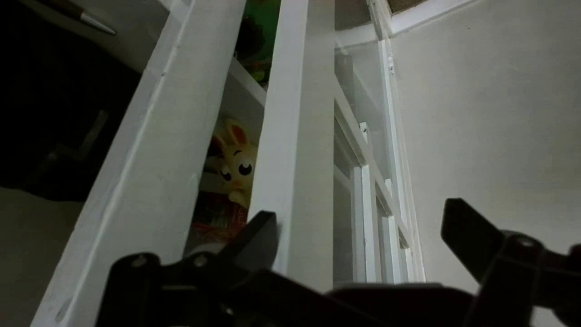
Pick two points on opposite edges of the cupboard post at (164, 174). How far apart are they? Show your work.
True span ≈ 5.0 cm
Edges: (109, 150), (197, 189)
Span in pixels = √((197 - 109)² + (189 - 150)²) = 96 px
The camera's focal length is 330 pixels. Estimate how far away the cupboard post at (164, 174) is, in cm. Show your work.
Depth = focal length · true span / span in pixels = 330 · 5.0 / 96 = 17.2 cm
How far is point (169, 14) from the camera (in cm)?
24.7
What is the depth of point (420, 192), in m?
0.68
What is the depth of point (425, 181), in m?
0.69
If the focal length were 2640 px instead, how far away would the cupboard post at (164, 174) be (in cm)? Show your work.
Depth = focal length · true span / span in pixels = 2640 · 5.0 / 96 = 137.5 cm
